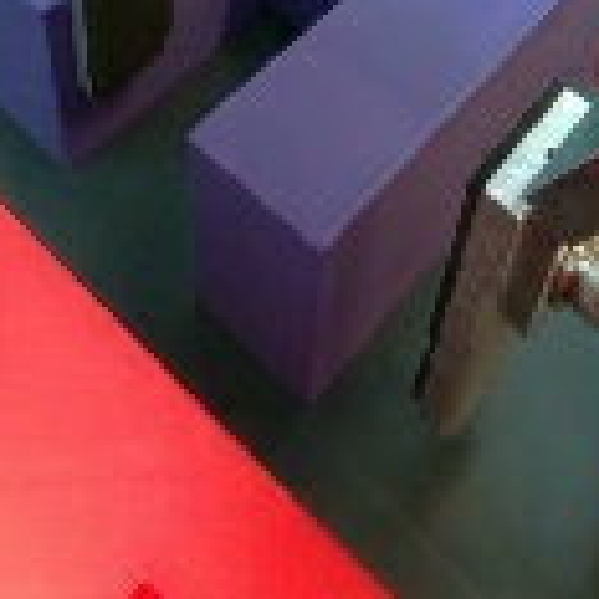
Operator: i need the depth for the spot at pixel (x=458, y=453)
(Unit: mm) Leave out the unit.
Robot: 142
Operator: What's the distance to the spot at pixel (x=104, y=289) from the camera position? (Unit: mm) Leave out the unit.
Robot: 156
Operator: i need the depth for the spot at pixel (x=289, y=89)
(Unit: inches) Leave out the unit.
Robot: 6
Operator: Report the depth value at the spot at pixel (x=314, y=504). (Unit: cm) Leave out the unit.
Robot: 13
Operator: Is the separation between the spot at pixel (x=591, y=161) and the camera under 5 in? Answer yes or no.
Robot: Yes
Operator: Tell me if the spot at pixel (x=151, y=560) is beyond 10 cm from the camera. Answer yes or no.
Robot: No
